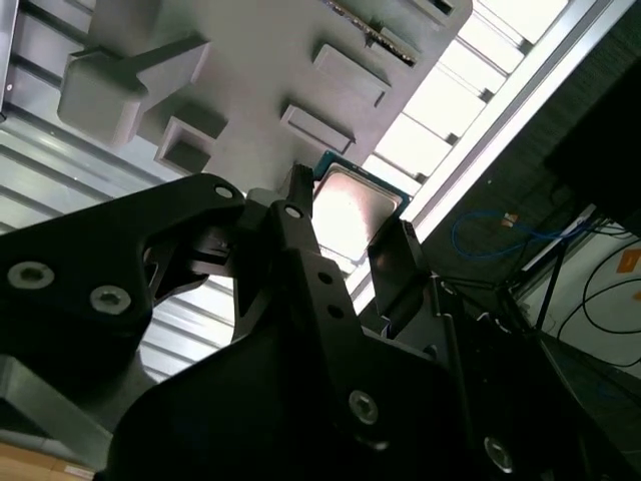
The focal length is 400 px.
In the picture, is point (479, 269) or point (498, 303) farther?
point (479, 269)

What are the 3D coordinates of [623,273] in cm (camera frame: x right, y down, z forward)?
(97.8, 11.2, 126.1)

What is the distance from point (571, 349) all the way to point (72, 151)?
170.4cm

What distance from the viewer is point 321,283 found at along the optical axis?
0.281 ft

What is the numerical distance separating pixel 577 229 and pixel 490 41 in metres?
0.953

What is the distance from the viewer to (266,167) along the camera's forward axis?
0.324 metres

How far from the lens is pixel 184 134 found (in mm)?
302

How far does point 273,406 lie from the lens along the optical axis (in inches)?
2.56

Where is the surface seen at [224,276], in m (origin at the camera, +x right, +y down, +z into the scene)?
(-0.027, 0.011, 0.114)

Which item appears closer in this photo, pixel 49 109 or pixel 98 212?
pixel 98 212

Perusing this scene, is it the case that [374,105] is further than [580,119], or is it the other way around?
[580,119]

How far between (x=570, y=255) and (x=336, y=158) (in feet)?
4.372

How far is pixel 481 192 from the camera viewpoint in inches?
50.43

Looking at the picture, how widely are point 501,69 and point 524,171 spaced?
108.2 centimetres

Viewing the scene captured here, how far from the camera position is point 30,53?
0.287 m

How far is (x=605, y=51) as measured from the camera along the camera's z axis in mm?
1052

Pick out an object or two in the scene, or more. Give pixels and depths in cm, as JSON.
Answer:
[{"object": "cpu", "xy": [353, 203], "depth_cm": 14.8}, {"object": "grey fixture plate", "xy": [251, 60], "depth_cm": 28.0}]

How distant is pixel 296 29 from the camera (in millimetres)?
269
